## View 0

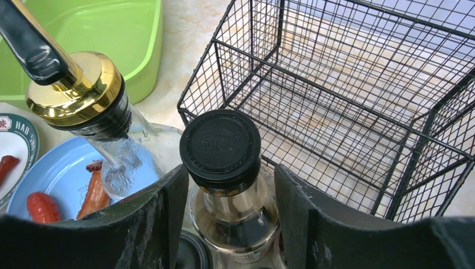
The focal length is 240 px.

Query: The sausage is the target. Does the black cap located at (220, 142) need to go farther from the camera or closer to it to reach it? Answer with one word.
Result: farther
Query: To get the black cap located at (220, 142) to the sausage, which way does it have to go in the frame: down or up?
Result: down
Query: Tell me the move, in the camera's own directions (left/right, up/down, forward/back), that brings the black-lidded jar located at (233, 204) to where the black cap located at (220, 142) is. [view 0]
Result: 0.5 cm left, then 3.1 cm up, then 2.3 cm back
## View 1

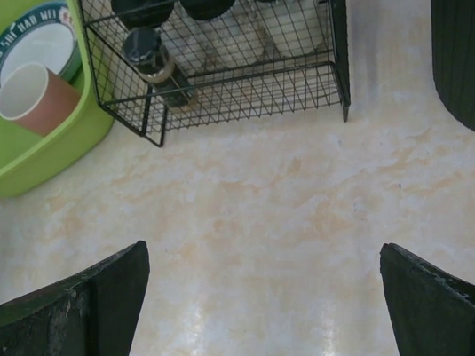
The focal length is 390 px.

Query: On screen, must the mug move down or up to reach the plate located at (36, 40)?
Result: up
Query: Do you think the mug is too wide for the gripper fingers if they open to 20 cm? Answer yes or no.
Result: no
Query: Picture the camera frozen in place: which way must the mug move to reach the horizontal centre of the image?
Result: right
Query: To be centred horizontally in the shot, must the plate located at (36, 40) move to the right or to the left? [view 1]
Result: right
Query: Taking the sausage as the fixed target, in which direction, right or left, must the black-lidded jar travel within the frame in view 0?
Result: left
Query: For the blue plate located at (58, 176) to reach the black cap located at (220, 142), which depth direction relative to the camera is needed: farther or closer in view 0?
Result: closer
